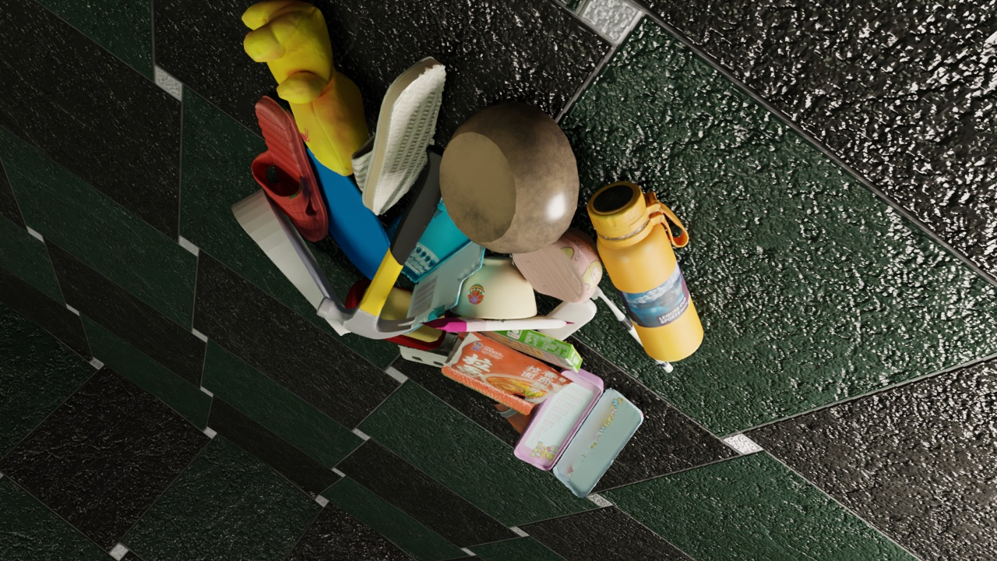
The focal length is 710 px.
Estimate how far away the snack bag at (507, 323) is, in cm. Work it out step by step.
Edges: (426, 324), (570, 322)
Physical span parallel to the image plane ~ 19.2 cm
Apparent span = sqrt((570 - 426)**2 + (324 - 322)**2) = 144 px
Distance from the camera = focal length * physical span / apparent span = 710 * 19.2 / 144 = 94.7 cm
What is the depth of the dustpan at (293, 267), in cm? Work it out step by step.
Edges: (235, 203), (349, 332)
Physical span parallel to the image plane ~ 26.6 cm
Apparent span = sqrt((349 - 235)**2 + (332 - 203)**2) = 172 px
Distance from the camera = focal length * physical span / apparent span = 710 * 26.6 / 172 = 109.8 cm
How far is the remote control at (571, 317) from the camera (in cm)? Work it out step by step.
Edges: (544, 334), (591, 299)
Physical span parallel to the image plane ~ 8.4 cm
Apparent span = sqrt((591 - 544)**2 + (334 - 299)**2) = 59 px
Distance from the camera = focal length * physical span / apparent span = 710 * 8.4 / 59 = 101.1 cm
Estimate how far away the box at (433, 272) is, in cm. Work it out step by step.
Edges: (445, 206), (383, 317)
Physical span parallel to the image plane ~ 17.6 cm
Apparent span = sqrt((445 - 383)**2 + (317 - 206)**2) = 127 px
Distance from the camera = focal length * physical span / apparent span = 710 * 17.6 / 127 = 98.4 cm
